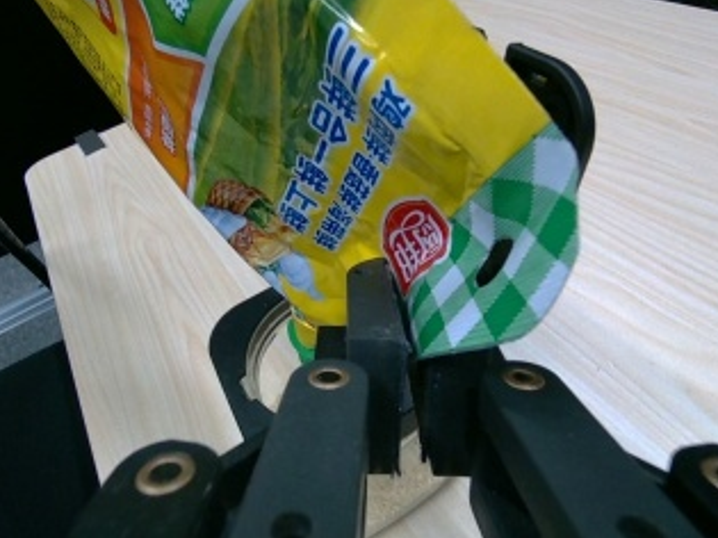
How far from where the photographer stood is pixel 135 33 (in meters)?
0.122

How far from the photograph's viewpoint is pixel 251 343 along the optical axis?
176mm

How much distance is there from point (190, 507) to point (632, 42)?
517 millimetres

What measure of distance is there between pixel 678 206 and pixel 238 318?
26.6cm

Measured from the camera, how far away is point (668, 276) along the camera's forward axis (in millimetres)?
261

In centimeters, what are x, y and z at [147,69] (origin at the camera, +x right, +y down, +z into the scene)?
(-5.5, -5.1, 12.6)

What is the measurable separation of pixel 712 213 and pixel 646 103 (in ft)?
0.408

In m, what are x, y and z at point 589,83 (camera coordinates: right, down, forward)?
(0.188, -0.151, 0.403)

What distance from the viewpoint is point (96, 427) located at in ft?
0.844

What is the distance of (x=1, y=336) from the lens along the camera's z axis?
115.7cm

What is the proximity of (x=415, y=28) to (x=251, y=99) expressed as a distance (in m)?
0.057

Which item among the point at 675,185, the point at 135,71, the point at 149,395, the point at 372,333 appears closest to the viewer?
the point at 372,333

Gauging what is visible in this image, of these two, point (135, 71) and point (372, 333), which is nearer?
point (372, 333)

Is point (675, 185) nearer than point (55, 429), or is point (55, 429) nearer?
point (675, 185)

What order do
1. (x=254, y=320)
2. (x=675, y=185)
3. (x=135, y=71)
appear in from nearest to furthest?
1. (x=135, y=71)
2. (x=254, y=320)
3. (x=675, y=185)

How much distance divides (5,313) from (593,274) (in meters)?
1.375

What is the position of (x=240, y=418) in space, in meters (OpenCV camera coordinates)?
(-0.037, 0.047, 0.155)

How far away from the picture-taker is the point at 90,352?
0.295m

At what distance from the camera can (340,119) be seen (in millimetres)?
87

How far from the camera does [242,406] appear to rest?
6.21 inches

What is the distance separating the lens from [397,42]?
0.075 m

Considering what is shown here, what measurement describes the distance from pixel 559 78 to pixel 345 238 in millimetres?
51

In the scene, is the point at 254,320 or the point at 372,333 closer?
the point at 372,333
